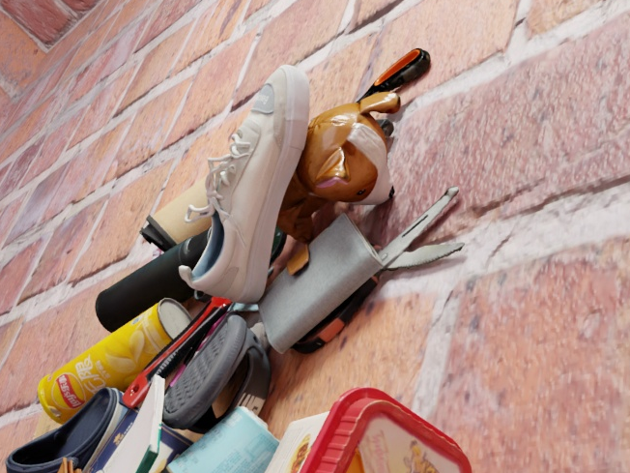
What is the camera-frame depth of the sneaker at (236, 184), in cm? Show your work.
Edge pixels: (282, 65), (217, 297)
Actual span across the line of sight ≈ 24.2 cm
Span in pixels = sqrt((282 - 217)^2 + (297 - 65)^2) = 241 px
Focal length ≈ 890 px
Depth = focal length * actual span / span in pixels = 890 * 24.2 / 241 = 89.4 cm
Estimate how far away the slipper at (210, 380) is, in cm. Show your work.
Edge pixels: (249, 325), (166, 426)
Actual span across the line of sight ≈ 12.6 cm
Span in pixels = sqrt((249 - 166)^2 + (426 - 325)^2) = 131 px
Depth = focal length * actual span / span in pixels = 890 * 12.6 / 131 = 85.6 cm
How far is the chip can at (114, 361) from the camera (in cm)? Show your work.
Edge pixels: (43, 410), (189, 314)
Actual span across the line of sight ≈ 21.4 cm
Span in pixels = sqrt((189 - 43)^2 + (410 - 314)^2) = 175 px
Depth = focal length * actual span / span in pixels = 890 * 21.4 / 175 = 108.8 cm
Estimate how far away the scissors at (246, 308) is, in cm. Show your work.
Edge pixels: (270, 267), (269, 348)
Actual span across the line of sight ≈ 9.4 cm
Span in pixels = sqrt((270 - 269)^2 + (348 - 267)^2) = 81 px
Depth = focal length * actual span / span in pixels = 890 * 9.4 / 81 = 103.3 cm
